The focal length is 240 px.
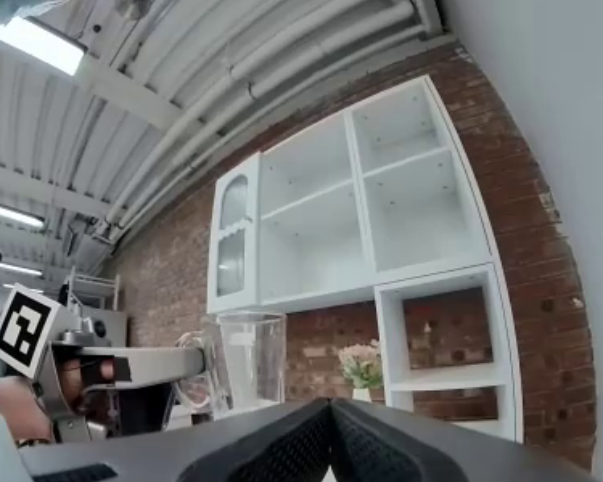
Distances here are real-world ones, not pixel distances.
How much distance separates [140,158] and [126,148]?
189 millimetres

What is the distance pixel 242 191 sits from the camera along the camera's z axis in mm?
1071

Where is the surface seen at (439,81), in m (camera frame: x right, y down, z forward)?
(0.664, -0.834, 1.022)

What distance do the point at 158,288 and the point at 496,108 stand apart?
273.6 cm

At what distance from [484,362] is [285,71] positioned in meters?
1.669

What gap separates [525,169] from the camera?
2.239 ft

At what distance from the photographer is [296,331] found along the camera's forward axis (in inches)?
41.66

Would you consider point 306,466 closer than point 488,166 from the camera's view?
Yes

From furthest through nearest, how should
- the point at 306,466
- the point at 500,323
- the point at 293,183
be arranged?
the point at 293,183, the point at 500,323, the point at 306,466

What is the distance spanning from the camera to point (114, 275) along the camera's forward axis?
3373mm

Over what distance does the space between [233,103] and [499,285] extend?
1693 mm

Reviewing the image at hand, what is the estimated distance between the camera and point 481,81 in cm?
88.6

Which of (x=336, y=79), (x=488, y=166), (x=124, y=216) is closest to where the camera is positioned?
(x=488, y=166)

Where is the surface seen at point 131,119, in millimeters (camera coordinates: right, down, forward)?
(-1567, -1146, 1961)

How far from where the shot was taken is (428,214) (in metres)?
0.786

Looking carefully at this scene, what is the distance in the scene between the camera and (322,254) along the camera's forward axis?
1.004 meters

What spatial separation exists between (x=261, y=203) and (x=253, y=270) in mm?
285

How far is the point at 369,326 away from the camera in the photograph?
86.3cm

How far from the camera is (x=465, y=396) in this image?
57.8cm

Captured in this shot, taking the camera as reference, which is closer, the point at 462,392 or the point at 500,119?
the point at 462,392

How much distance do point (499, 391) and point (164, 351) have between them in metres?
0.747

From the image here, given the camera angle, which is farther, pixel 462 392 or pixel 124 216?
pixel 124 216

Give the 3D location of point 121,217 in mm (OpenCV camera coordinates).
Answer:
(-2224, -343, 2721)
